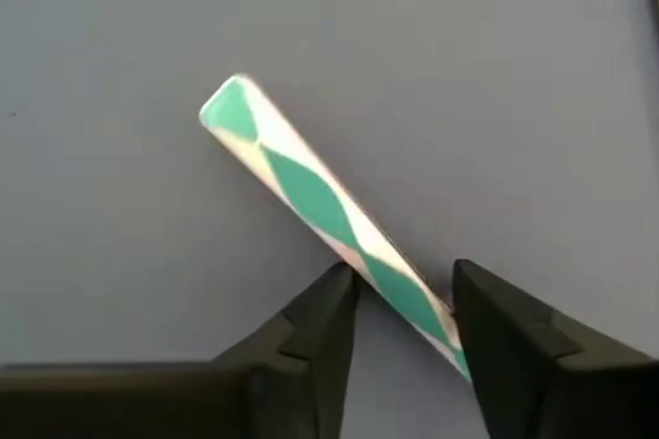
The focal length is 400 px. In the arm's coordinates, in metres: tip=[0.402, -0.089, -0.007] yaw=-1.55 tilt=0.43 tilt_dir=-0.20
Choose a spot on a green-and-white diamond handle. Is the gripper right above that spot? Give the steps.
Green-and-white diamond handle: pixel (242, 117)
Going straight down, the gripper lands at: (394, 288)
Offset right in the picture ≈ -0.038 m
Offset up in the picture ≈ 0.039 m
Picture right, in the arm's axes = (cos(yaw), sin(yaw)) = (cos(-1.55), sin(-1.55)) = (0.021, -1.000)
Picture up, in the arm's axes = (-sin(yaw), cos(yaw)) = (1.000, 0.021)
Move = offset right * picture right + offset up * picture up = -0.038 * (0.021, -1.000) + 0.039 * (1.000, 0.021) = (0.038, 0.039) m
Target = tip + move = (0.402, -0.089) + (0.038, 0.039) = (0.440, -0.050) m
Length of the move = sqrt(0.038^2 + 0.039^2) = 0.054 m
Lined up (within 0.02 m)? 0.054 >= 0.02, so no
